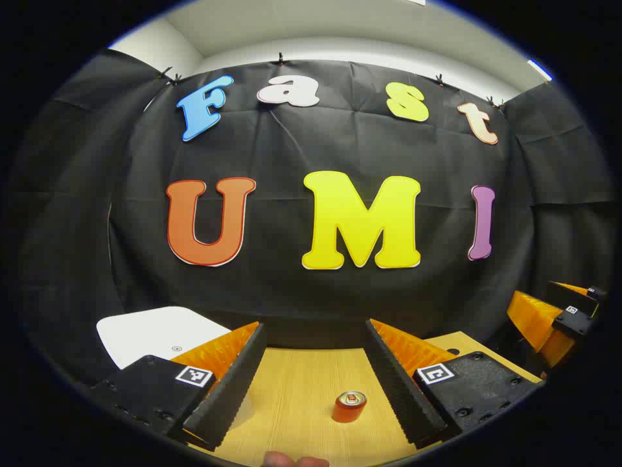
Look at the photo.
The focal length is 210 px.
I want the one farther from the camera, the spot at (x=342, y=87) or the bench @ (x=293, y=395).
The spot at (x=342, y=87)

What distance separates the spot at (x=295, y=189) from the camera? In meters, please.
~0.584 m

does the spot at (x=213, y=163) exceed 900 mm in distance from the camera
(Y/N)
N

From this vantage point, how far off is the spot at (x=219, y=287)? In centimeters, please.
~55.2 cm

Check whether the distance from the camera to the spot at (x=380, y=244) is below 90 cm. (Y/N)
Y

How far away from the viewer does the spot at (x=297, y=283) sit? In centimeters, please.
~56.2 cm

